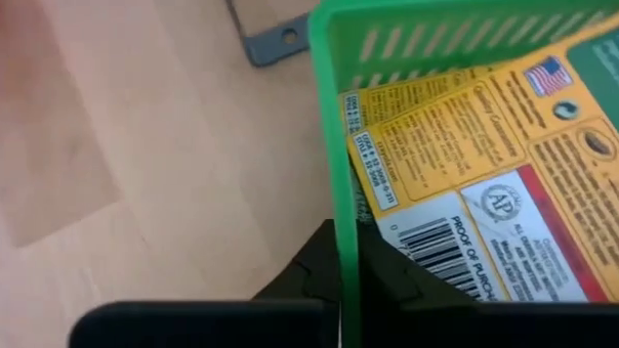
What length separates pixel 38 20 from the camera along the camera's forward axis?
0.485 feet

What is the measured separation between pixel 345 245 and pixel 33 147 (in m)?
0.145

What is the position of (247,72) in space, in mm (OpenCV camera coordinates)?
(-27, -45, 146)

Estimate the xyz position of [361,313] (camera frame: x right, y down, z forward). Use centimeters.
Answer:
(1.2, 3.4, 7.9)

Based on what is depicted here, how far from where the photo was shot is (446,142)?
0.366ft

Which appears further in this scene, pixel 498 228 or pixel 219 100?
pixel 219 100

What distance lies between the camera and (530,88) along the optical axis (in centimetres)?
11.2

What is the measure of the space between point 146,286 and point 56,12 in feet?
0.423

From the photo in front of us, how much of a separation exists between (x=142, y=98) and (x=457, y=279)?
0.462 feet

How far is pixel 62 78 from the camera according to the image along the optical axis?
0.145 meters

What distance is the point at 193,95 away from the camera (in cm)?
14.4

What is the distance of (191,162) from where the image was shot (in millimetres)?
141

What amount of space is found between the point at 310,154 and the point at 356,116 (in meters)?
0.027

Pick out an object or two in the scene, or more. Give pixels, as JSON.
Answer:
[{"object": "green plastic mesh basket", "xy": [428, 22]}]

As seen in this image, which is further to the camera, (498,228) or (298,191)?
(298,191)

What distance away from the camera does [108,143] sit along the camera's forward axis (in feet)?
0.464

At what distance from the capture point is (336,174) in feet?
0.279
